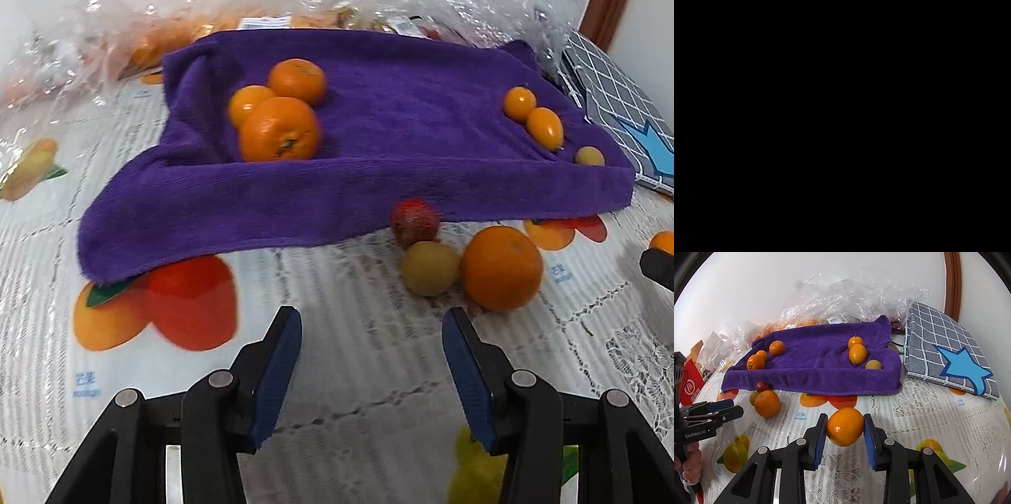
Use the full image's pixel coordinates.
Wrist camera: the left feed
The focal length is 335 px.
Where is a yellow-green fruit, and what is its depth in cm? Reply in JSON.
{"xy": [430, 269], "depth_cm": 13.8}
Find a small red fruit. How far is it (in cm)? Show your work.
Pixel: (414, 222)
Opposite edges: (391, 228), (438, 215)
Apparent size = √((438 - 391)² + (228 - 215)²) = 49 px
Physical size ≈ 2.3 cm
Depth = focal length · physical size / apparent size = 335 · 2.3 / 49 = 15.7 cm
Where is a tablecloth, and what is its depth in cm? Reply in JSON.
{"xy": [357, 385], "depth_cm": 11.6}
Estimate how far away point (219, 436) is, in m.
0.054
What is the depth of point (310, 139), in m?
0.162
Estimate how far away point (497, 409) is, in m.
0.065
